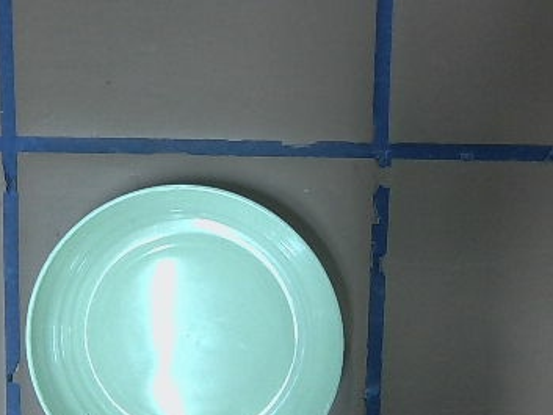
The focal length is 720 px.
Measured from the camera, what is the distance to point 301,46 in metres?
0.47

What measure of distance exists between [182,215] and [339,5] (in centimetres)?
16.6

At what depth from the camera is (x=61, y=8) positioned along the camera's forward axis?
1.546 ft

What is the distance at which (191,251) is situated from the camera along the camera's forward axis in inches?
18.71

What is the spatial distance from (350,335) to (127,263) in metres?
0.15

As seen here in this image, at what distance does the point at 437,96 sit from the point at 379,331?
0.514 ft

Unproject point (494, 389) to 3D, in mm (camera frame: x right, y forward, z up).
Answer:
(145, 479, -121)

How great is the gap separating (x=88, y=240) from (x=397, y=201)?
0.664 feet

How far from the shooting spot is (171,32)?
0.47m

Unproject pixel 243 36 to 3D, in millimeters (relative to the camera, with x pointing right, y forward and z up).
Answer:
(-21, 469, 109)

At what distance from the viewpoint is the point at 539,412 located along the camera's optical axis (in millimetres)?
479

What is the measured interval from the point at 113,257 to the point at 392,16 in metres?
0.24

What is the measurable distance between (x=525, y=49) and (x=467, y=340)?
7.47 inches

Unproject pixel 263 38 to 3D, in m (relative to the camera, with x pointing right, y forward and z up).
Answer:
(-0.008, 0.469, 0.108)

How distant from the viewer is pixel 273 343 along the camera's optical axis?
0.48 m

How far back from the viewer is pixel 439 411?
481 millimetres

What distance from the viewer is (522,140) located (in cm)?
46.8

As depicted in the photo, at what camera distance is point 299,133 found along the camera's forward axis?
1.548ft
